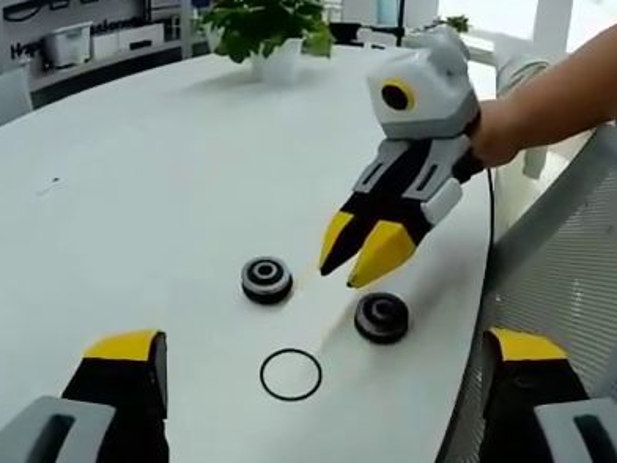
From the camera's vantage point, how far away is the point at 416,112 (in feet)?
0.736

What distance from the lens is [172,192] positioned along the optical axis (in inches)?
16.17

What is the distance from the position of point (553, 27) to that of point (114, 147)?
584.8cm

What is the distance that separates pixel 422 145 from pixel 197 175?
12.49 inches

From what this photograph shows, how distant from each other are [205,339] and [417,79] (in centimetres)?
25.3

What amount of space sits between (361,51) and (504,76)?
26.58 inches

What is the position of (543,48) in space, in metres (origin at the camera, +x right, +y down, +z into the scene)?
(3.685, -2.768, 3.672)

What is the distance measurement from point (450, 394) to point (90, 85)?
287.0cm

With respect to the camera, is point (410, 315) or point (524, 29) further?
point (524, 29)

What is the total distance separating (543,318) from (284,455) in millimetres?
225

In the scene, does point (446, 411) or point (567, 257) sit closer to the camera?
point (446, 411)

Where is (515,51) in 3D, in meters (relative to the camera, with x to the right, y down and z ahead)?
(3.254, -2.757, 3.942)

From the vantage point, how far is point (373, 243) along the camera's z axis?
0.211 m

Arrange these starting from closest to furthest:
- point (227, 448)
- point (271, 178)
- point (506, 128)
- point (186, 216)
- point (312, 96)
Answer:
point (227, 448) → point (506, 128) → point (186, 216) → point (271, 178) → point (312, 96)

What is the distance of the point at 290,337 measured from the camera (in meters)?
0.256

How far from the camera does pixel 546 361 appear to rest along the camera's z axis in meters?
0.077

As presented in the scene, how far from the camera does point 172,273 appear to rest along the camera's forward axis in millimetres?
303

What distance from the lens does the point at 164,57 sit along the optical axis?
248.2 cm

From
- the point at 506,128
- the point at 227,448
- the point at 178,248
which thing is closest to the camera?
the point at 227,448

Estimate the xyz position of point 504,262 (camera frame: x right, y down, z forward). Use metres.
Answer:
(0.213, 0.040, 0.322)

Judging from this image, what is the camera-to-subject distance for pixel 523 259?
0.297 m

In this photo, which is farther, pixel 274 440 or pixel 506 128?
pixel 506 128

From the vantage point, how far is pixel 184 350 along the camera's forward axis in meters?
0.240
